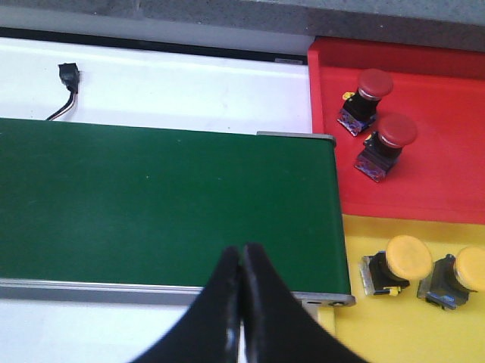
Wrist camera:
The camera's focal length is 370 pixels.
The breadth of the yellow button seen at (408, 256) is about 1.4 in.
